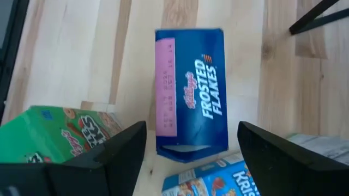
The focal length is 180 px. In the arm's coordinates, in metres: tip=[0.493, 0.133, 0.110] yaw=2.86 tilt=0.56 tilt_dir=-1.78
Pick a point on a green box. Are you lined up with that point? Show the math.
Green box: pixel (60, 136)
Where the gripper would land: (192, 128)
Error right in the image ≈ -0.080 m
Error up in the image ≈ -0.004 m
Image right, in the arm's axes = (cos(yaw), sin(yaw)) = (cos(2.86), sin(2.86)) = (-0.961, 0.278)
Image up, in the arm's axes = (-sin(yaw), cos(yaw)) = (-0.278, -0.961)
Move = error right × image right + error up × image up = -0.080 × (-0.961, 0.278) + (-0.004) × (-0.278, -0.961) = (0.078, -0.018) m
Goal = tip + move = (0.493, 0.133) + (0.078, -0.018) = (0.571, 0.115) m
Length of the move = √(0.078² + (-0.018)²) = 0.080 m
Lined up (within 0.02 m)? 0.080 ≥ 0.02, so no
